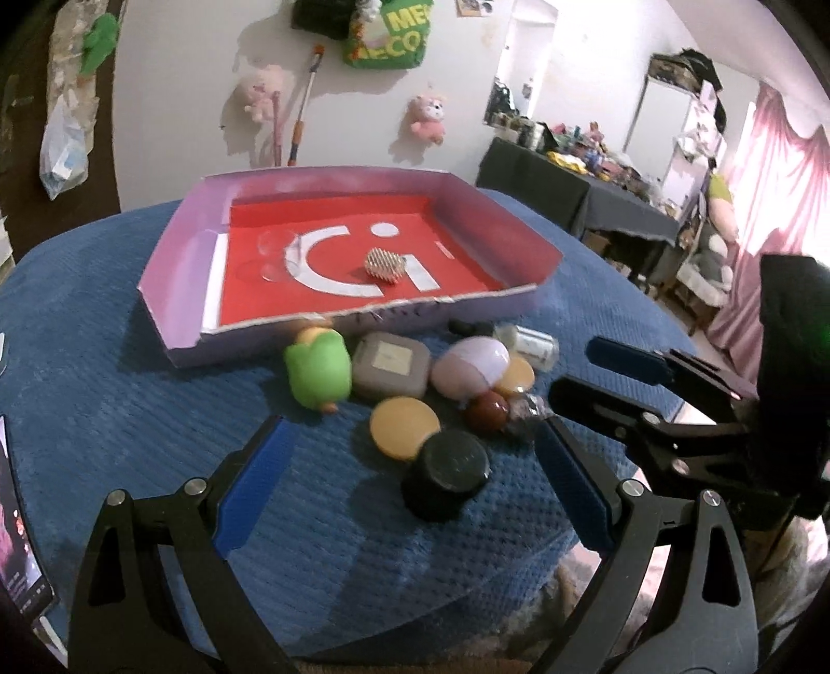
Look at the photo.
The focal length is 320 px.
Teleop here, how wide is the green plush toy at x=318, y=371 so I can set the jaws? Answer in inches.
~1.4 inches
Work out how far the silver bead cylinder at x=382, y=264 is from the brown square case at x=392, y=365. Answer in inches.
~4.7 inches
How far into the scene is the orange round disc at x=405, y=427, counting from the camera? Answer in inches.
~6.6 inches
